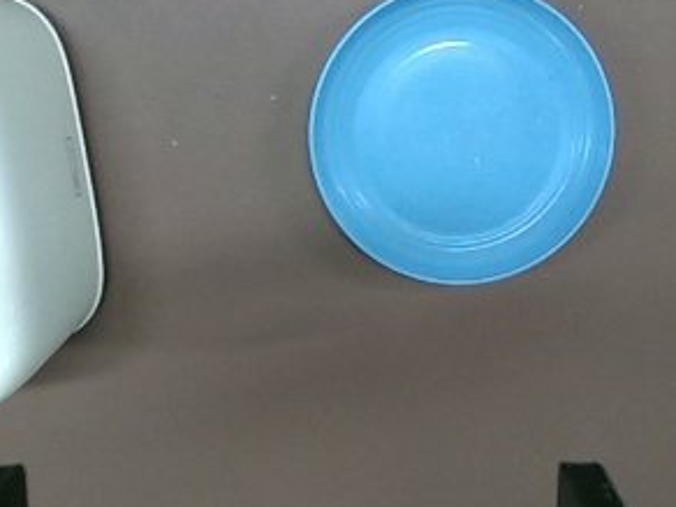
<question>Where along the depth axis is the spot at 478,461, counting from the camera, in inches?</question>
<answer>The spot at 478,461 sits 26 inches from the camera.</answer>
<question>Are the camera and the spot at 353,28 more than 40 inches apart? True or false?</question>
<answer>False</answer>
<question>What is the direct line distance between the spot at 255,461 and the spot at 478,461, in inches?</question>
<answer>As the crow flies, the spot at 255,461 to the spot at 478,461 is 6 inches.</answer>
<question>Guess how far the spot at 512,267 is from the lens. In inches, please.</question>
<answer>The distance between the lens and the spot at 512,267 is 24 inches.</answer>
<question>What is the distance between the camera and the spot at 528,269, in inches?</question>
<answer>The distance between the camera and the spot at 528,269 comes out to 24 inches.</answer>
<question>Depth-wise, which is further back, the spot at 255,461 or the spot at 591,52?</question>
<answer>Between the spot at 255,461 and the spot at 591,52, the more distant from the lens is the spot at 255,461.</answer>
<question>Distance of the spot at 450,339 from camera < 14 inches? True or false?</question>
<answer>False</answer>
